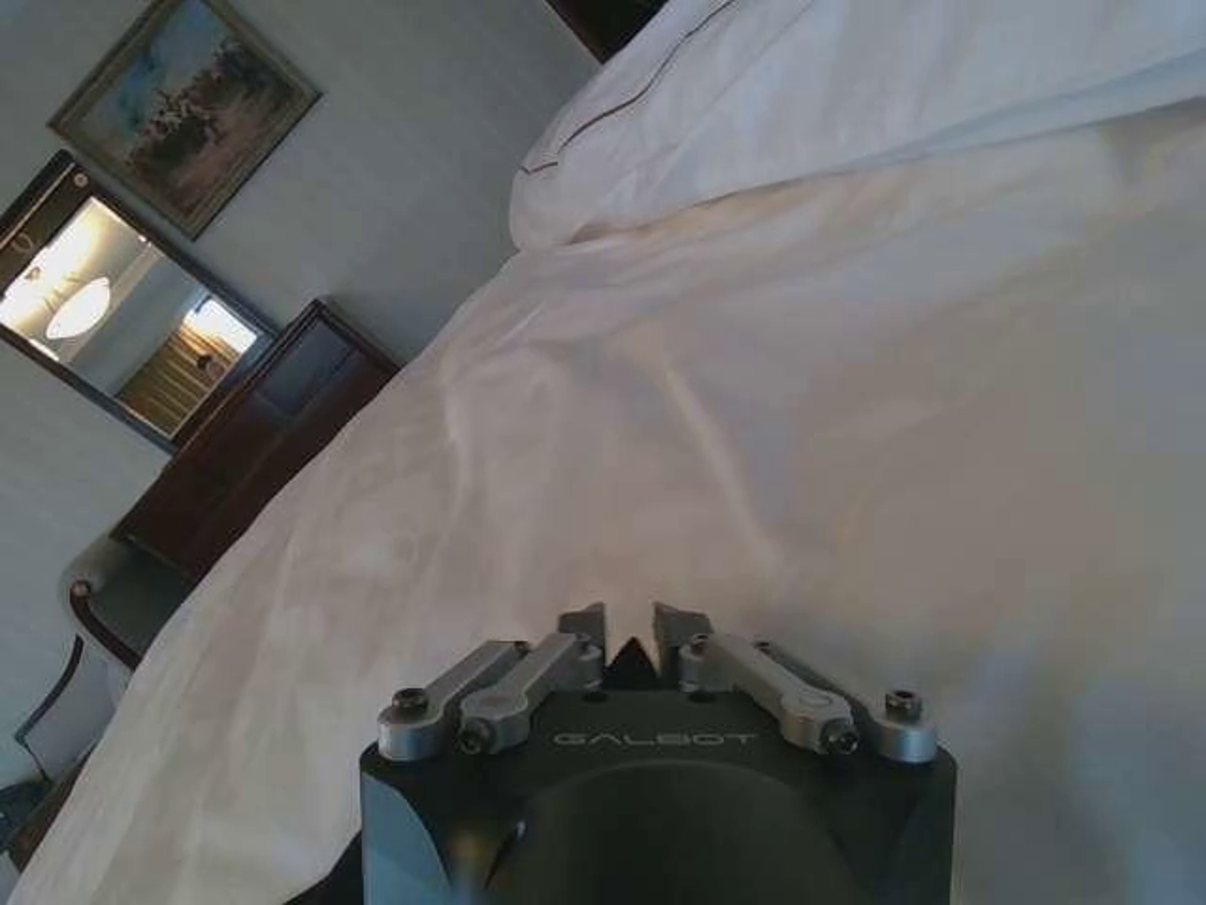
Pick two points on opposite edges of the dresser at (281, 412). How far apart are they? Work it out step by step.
True span ≈ 110.7 cm
Opposite edges: (149, 552), (358, 332)
Span in the image = √((358 − 149)² + (552 − 332)²) = 303 px
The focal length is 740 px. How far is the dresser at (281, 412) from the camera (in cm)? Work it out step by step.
Distance from the camera = focal length × true span ÷ span in the image = 740 × 110.7 ÷ 303 = 270.4 cm
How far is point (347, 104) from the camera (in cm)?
288.9
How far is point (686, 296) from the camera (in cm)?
42.2
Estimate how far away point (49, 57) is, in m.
2.606
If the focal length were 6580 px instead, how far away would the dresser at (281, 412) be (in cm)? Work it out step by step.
Distance from the camera = focal length × true span ÷ span in the image = 6580 × 110.7 ÷ 303 = 2404.0 cm
